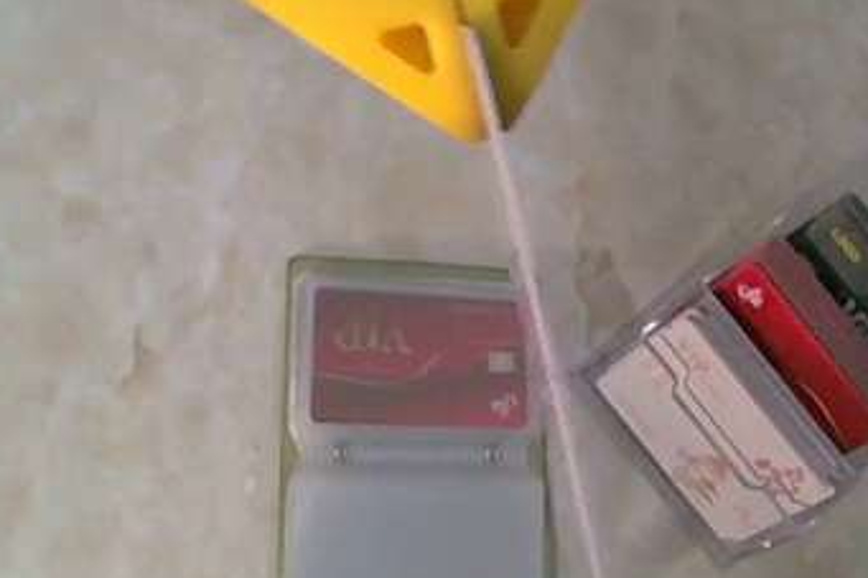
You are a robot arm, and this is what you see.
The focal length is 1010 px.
How wide must the gripper open to fit around the red card @ (400, 357)? 5.3 cm.
Estimate the camera's range to the white VIP card @ (698, 408). 40.1 cm.
Check the length of the white VIP card @ (698, 408). 9.4 cm.
